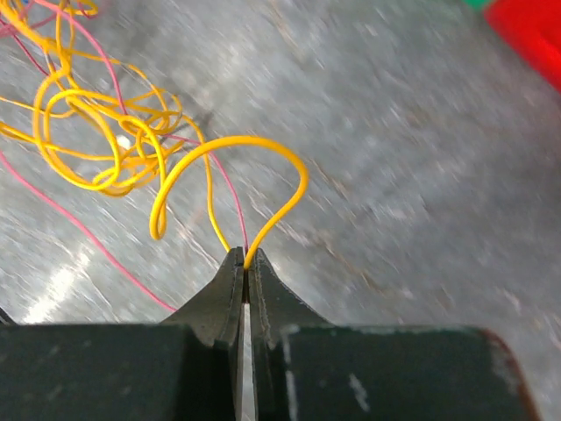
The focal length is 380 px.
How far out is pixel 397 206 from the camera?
17.2cm

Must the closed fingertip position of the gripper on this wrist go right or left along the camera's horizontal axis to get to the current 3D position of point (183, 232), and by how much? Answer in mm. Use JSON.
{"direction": "left", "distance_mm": 38}

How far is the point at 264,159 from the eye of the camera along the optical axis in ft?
0.585

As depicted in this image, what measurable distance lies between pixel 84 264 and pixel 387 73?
18.9cm

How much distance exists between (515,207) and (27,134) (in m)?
0.245

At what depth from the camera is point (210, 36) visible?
17.0 cm

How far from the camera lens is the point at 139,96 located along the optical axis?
0.182 m

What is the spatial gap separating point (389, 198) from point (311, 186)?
0.035 m

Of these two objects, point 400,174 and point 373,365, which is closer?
point 373,365

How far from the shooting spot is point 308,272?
7.38 inches

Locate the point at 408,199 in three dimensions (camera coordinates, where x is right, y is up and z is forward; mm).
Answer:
(56, 5, 171)

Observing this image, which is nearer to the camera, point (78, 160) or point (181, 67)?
point (181, 67)

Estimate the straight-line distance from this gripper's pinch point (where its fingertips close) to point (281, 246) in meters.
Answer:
0.040

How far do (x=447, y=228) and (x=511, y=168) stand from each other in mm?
34

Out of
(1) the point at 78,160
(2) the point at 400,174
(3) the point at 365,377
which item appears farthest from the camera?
(1) the point at 78,160

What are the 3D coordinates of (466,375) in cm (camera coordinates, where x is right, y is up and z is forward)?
(1.5, -1.4, 3.2)

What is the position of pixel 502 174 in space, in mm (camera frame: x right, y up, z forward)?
(90, 15, 161)

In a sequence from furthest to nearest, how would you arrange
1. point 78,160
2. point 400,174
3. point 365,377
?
point 78,160 > point 400,174 > point 365,377

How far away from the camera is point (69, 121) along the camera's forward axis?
7.60 inches

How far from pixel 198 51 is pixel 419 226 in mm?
128

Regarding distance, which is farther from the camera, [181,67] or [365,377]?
[181,67]

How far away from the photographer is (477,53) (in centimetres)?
15.3

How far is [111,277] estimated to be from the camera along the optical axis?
21.1 cm

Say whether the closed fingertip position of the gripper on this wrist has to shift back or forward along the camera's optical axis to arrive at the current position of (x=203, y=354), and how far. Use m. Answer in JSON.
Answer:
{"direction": "back", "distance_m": 0.107}

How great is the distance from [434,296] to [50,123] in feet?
0.703

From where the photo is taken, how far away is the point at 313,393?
0.101 ft

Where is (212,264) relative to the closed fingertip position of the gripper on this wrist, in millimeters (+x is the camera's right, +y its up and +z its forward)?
(-22, -11, 48)
